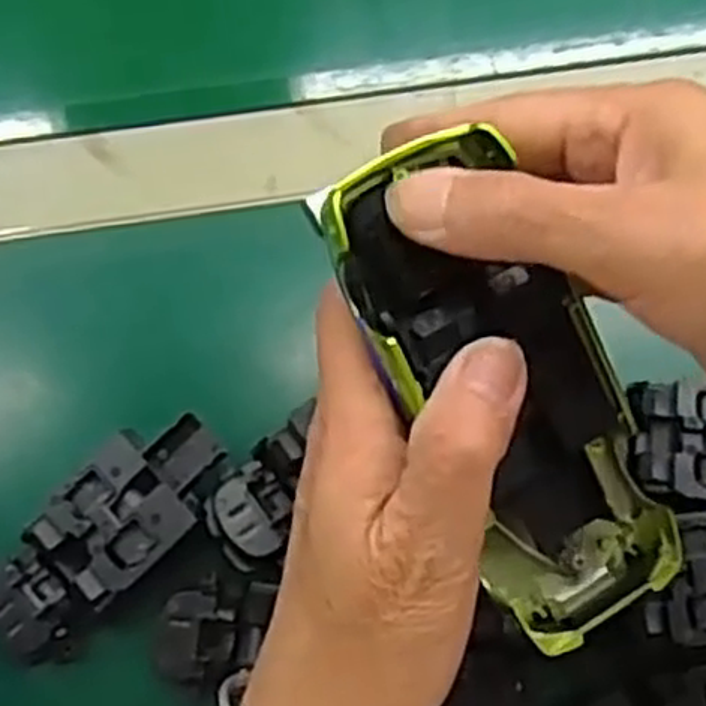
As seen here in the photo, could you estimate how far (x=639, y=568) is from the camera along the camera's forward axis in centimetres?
28.0

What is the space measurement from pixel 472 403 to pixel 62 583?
0.197 metres

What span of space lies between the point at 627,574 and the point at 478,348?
0.081m

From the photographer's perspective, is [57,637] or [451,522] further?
[57,637]

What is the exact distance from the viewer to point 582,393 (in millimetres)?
264

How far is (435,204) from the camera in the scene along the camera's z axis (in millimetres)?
246

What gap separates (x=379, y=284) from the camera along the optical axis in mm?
264

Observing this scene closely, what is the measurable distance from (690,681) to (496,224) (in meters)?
0.198

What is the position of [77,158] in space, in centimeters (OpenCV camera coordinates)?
(-11.3, -8.0, 42.3)

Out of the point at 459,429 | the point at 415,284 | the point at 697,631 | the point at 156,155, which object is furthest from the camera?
the point at 156,155

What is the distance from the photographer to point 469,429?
239 mm

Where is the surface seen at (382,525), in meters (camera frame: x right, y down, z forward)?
(0.007, 0.041, 0.246)

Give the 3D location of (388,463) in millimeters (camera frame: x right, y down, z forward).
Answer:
(9, 27, 255)

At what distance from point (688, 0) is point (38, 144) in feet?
0.933

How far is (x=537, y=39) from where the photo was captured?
440 mm

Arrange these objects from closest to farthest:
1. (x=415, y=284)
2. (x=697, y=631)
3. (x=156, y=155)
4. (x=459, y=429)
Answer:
(x=459, y=429) < (x=415, y=284) < (x=697, y=631) < (x=156, y=155)

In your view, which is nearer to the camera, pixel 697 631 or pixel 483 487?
pixel 483 487

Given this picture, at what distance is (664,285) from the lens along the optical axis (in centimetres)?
21.9

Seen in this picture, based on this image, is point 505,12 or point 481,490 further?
point 505,12

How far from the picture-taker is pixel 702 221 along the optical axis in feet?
0.701

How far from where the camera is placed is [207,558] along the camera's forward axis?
1.222 feet

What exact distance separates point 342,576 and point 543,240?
92 mm

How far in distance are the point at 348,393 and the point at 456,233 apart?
51 mm
